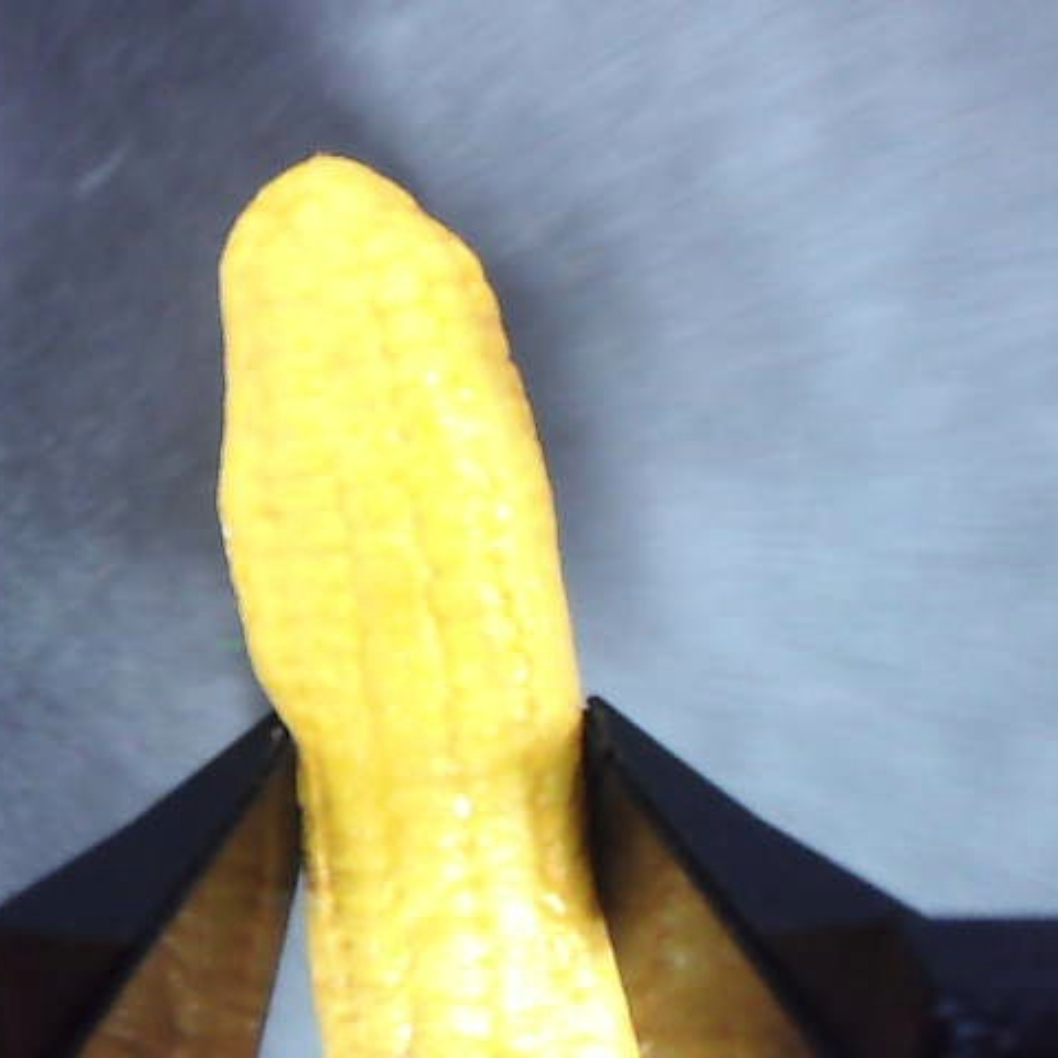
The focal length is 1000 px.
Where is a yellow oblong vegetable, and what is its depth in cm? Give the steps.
Location: (386, 505)
Edge pixels: (248, 641), (562, 593)
Span in pixels = √((562 - 248)² + (641 - 593)²) = 318 px
True span ≈ 3.6 cm
Distance = focal length · true span / span in pixels = 1000 · 3.6 / 318 = 11.3 cm
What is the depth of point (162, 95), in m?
0.153
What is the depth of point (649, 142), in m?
0.162
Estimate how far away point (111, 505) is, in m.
0.161
